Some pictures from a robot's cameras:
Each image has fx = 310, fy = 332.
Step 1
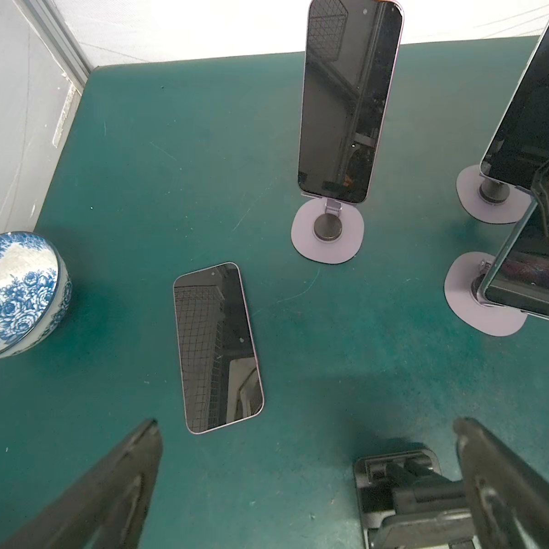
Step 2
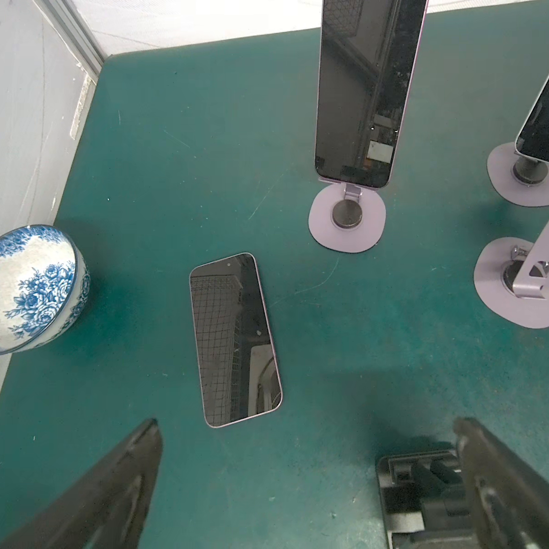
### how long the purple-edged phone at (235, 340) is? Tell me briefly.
Roughly 0.149 meters.

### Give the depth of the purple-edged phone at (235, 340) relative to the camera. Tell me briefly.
Roughly 0.290 meters from the viewpoint.

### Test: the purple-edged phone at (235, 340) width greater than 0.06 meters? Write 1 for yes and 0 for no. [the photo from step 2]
1

